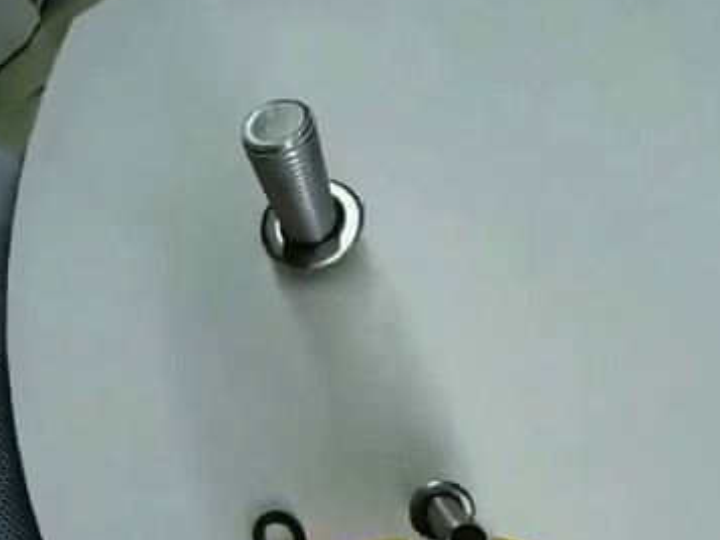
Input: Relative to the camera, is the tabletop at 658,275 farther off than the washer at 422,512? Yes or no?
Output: Yes.
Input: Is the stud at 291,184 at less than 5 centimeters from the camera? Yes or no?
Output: No.
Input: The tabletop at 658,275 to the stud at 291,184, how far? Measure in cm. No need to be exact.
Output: Roughly 15 centimeters.
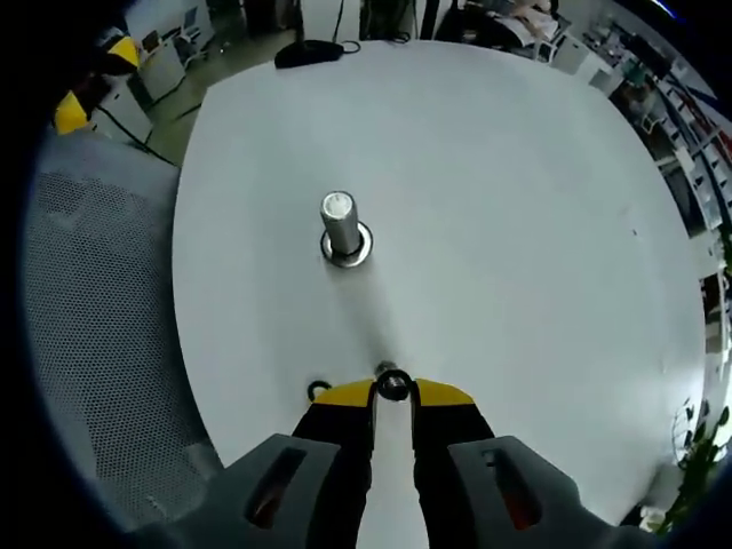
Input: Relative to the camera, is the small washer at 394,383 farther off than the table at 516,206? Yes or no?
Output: No.
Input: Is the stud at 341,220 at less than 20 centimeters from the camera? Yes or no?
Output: Yes.
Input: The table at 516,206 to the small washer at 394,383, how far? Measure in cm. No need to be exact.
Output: Roughly 19 centimeters.
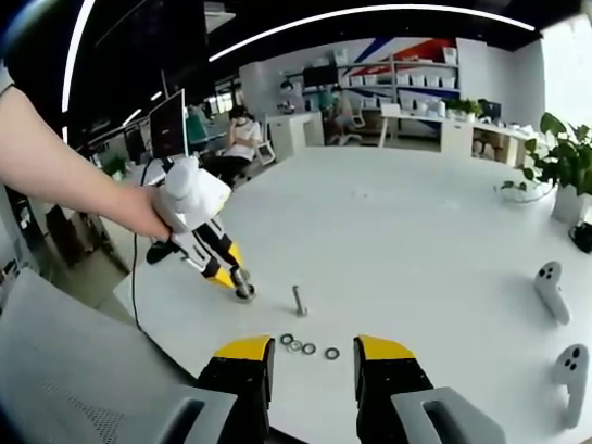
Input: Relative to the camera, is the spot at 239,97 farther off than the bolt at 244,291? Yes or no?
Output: Yes.
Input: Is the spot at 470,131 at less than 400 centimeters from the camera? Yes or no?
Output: Yes.
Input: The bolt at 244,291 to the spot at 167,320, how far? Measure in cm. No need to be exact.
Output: Roughly 17 centimeters.
